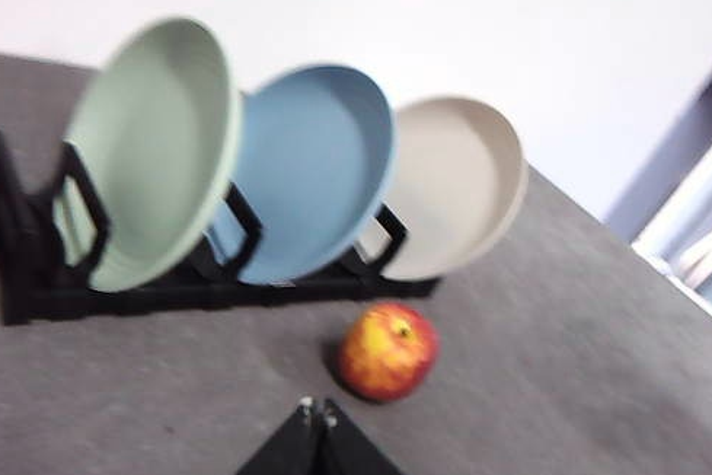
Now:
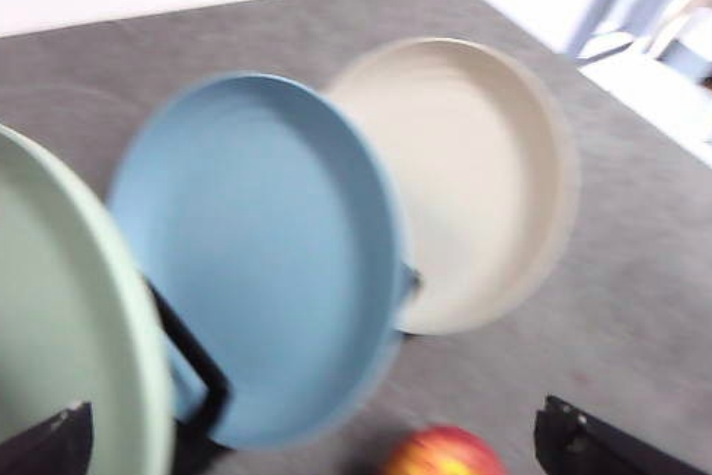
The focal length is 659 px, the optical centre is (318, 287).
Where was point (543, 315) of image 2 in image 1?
[506, 321]
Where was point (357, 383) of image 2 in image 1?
[345, 231]
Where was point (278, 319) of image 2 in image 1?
[302, 210]
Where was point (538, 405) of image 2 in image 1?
[483, 364]
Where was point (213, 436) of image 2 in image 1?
[240, 277]
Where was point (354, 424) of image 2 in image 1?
[339, 323]
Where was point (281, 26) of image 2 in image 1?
hidden
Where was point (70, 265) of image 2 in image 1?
[191, 105]
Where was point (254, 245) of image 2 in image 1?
[297, 166]
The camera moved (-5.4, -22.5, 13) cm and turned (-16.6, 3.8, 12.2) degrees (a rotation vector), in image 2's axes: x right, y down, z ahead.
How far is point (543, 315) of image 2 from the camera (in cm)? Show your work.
Same point in image 1: (506, 321)
Lens distortion: small
Corrected for the turn = (506, 321) rotated by (16.6, -3.8, -12.2) degrees = (448, 92)
Disparity in y = 92 - 315 = -223 px
Pixels from centre = 92 - 287 = -195 px
Depth = (focal length · move down - pixels from centre · move ahead) / disparity = (659 · (-22.5) - (-195) · 13) / (-223) = (-14827.5 - (-2535)) / (-223) = -12292.5 / (-223) = 55.1 cm
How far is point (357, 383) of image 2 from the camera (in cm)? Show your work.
Same point in image 1: (345, 231)
Lens distortion: small
Corrected for the turn = (345, 231) rotated by (16.6, -3.8, -12.2) degrees = (267, 29)
Disparity in y = 29 - 383 = -354 px
Pixels from centre = 29 - 287 = -258 px
Depth = (focal length · move down - pixels from centre · move ahead) / disparity = (659 · (-22.5) - (-258) · 13) / (-354) = (-14827.5 - (-3354)) / (-354) = -11473.5 / (-354) = 32.4 cm
